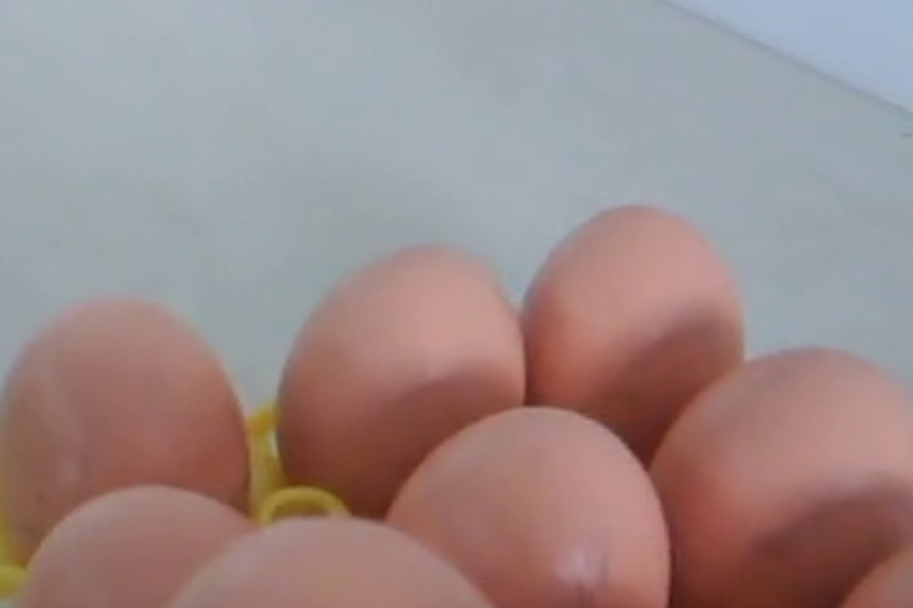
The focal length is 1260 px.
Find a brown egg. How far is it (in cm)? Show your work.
Position in the image: (406, 355)
Endpoints: (283, 459), (498, 288)
Size in pixels = sqrt((498 - 283)^2 + (459 - 288)^2) = 275 px
Actual size ≈ 4.7 cm
Distance = focal length * actual size / size in pixels = 1260 * 4.7 / 275 = 21.5 cm
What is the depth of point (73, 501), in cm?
19.2
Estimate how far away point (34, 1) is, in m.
0.518
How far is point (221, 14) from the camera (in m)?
0.503
